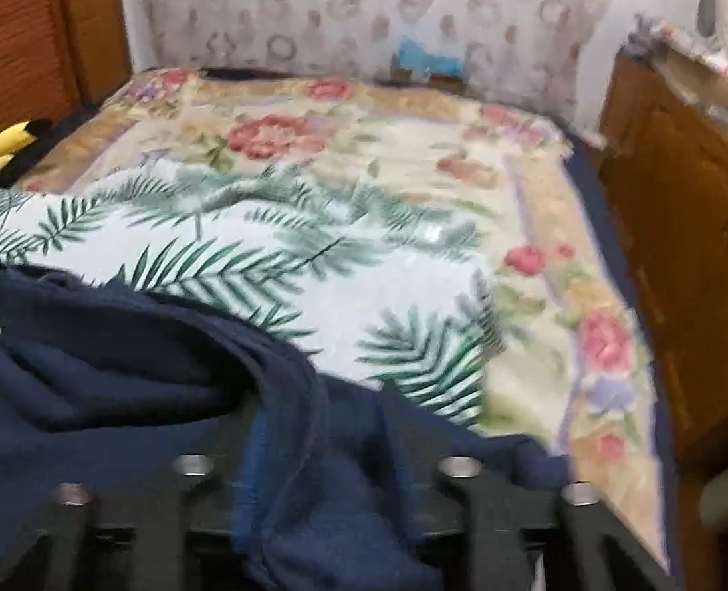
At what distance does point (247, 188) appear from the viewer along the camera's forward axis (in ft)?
1.999

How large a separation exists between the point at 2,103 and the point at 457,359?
4.165 ft

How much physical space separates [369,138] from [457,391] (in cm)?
85.9

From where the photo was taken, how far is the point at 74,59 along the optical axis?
91.6cm

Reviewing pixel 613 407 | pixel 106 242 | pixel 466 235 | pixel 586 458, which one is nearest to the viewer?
pixel 106 242

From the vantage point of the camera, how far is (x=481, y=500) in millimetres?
70

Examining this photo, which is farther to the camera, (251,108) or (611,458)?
(251,108)

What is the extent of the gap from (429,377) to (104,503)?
158mm

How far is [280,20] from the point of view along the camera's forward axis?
158.8cm

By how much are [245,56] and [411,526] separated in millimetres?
2161

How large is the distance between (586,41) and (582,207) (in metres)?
1.224

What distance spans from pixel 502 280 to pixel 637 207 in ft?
3.792

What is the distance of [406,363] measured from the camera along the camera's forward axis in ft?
0.656

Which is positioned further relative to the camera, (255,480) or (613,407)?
(613,407)

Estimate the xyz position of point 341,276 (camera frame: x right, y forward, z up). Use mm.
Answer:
(-13, 234, 11)

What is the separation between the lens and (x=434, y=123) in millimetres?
1025

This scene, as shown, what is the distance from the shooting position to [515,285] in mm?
625

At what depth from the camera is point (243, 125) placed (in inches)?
38.07

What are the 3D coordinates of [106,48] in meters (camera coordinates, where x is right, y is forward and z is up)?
(-1.269, 1.478, 1.249)

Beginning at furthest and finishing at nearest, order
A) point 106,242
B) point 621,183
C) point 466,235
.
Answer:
point 621,183, point 466,235, point 106,242

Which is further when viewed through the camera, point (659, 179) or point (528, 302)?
point (659, 179)

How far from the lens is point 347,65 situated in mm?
1728

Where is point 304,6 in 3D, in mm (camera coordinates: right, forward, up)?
(-240, 1530, 1325)
